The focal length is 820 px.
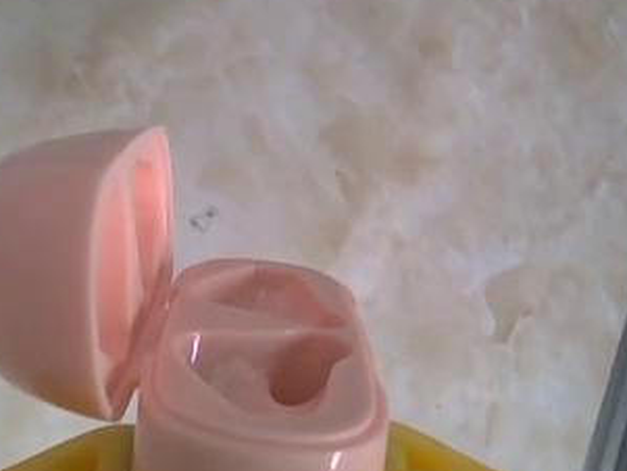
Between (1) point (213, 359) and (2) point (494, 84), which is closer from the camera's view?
(1) point (213, 359)

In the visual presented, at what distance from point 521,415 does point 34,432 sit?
221 mm

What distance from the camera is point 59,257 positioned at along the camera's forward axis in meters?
0.061

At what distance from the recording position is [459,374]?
1.193 ft

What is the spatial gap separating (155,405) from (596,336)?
396 mm

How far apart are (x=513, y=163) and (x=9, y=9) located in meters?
0.258

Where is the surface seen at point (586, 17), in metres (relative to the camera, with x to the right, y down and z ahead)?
(0.165, -0.132, 0.504)

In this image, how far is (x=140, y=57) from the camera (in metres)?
0.306

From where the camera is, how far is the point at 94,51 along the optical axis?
0.964 feet

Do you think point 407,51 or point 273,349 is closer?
point 273,349

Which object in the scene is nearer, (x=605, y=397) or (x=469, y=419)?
(x=469, y=419)

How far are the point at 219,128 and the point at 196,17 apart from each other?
1.89 inches

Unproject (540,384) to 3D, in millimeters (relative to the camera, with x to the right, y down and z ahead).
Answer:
(103, 68, 393)

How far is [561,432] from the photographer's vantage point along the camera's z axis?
0.393 metres

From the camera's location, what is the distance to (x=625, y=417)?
423 mm

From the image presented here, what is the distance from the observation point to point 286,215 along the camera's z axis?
0.329 metres

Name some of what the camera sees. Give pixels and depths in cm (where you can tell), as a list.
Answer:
- lid [61,263]
- pink case [255,440]: 5.8 cm

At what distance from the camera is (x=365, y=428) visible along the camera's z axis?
6.3 cm
